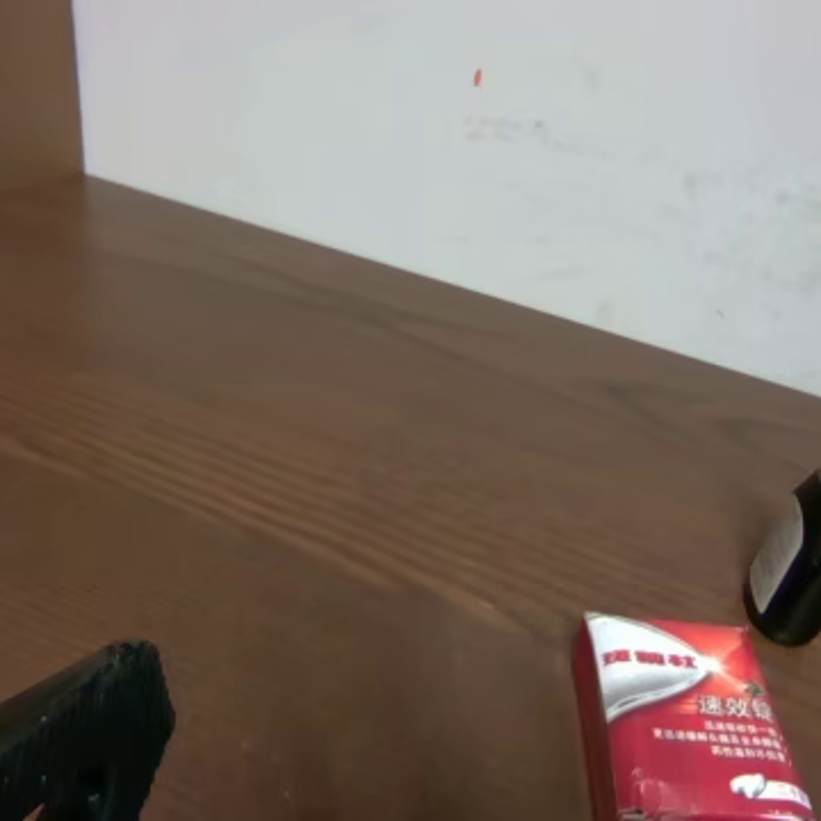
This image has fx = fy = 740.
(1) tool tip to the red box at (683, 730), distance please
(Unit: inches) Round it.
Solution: ~7 inches
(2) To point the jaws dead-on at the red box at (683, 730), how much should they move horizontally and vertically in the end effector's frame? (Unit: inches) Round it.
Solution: 2 inches right, 5 inches down
